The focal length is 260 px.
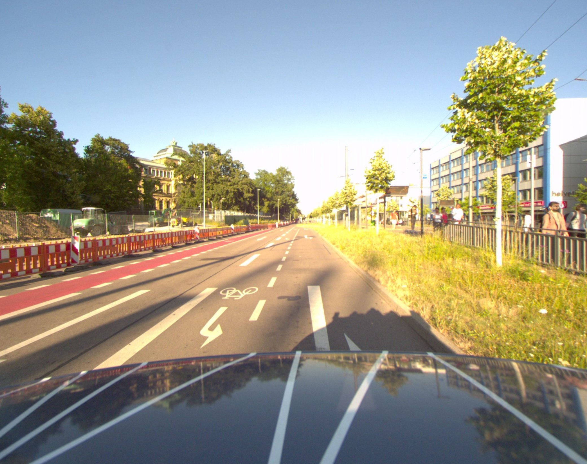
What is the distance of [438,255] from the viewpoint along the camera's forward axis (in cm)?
819

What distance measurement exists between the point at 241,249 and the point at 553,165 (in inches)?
1923

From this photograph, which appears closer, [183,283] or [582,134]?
[183,283]

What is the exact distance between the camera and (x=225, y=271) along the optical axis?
349 inches

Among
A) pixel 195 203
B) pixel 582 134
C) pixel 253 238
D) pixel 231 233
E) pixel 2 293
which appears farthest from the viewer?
pixel 195 203

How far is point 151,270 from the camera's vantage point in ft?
31.4

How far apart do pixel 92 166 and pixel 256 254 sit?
4391 cm

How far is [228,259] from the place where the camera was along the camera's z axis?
11.7 m

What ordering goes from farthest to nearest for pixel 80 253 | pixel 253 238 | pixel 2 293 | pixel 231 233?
pixel 231 233 > pixel 253 238 > pixel 80 253 > pixel 2 293

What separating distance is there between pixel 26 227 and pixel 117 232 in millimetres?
8217

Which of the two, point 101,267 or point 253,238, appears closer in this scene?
point 101,267

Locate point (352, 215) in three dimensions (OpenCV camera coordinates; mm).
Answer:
(7300, -2060, 31284)

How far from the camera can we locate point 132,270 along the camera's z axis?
32.5 ft

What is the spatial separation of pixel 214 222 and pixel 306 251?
38.8 meters

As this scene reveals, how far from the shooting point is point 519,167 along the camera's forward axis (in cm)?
4248

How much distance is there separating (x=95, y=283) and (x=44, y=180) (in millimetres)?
42799

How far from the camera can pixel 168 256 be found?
532 inches

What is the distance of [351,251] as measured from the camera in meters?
11.5

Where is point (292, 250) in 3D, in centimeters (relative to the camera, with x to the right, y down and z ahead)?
(0, 100, 1385)

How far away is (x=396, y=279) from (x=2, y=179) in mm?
44907

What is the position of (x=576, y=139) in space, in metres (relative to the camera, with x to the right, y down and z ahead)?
(42.46, -13.90, 36.96)

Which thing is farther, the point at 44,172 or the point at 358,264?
the point at 44,172

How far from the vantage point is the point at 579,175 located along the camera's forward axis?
37199mm
